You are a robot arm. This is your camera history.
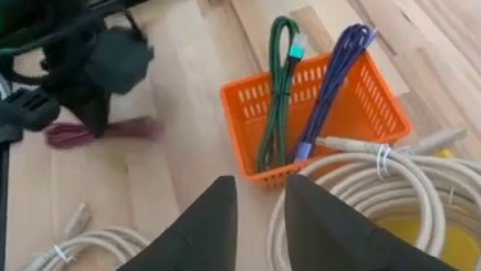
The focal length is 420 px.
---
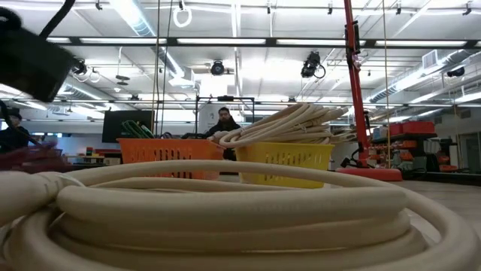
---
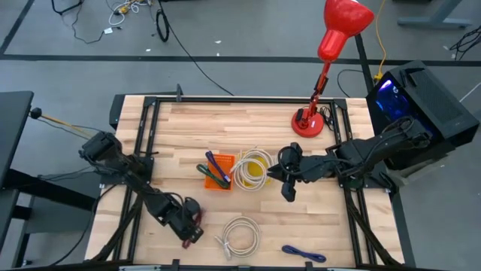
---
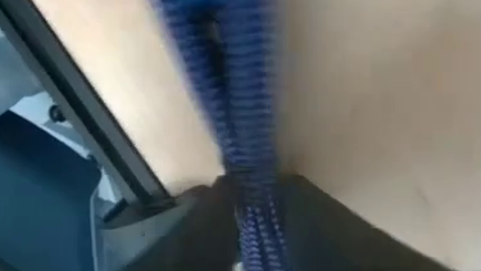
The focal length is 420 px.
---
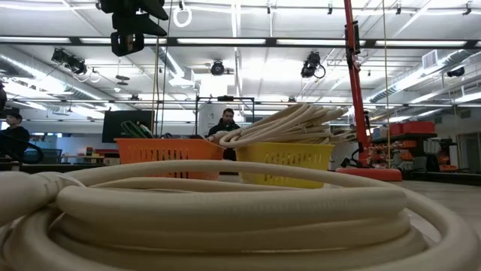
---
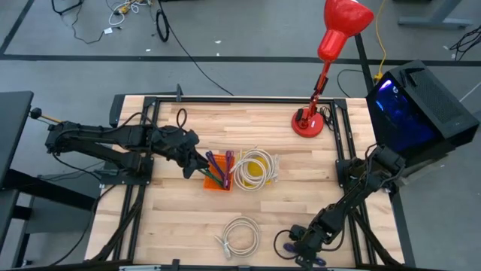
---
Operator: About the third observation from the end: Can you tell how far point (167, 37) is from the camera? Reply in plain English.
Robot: 9.2 centimetres, roughly.
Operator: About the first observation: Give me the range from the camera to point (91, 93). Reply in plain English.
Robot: I'd say 42.8 centimetres.
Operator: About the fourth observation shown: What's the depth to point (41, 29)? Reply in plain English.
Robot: About 10.6 centimetres from the camera.
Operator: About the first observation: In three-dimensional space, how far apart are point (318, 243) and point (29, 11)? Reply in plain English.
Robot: Estimated: 33.6 centimetres.
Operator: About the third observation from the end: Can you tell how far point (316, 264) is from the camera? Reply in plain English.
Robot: It's 7.9 centimetres away.
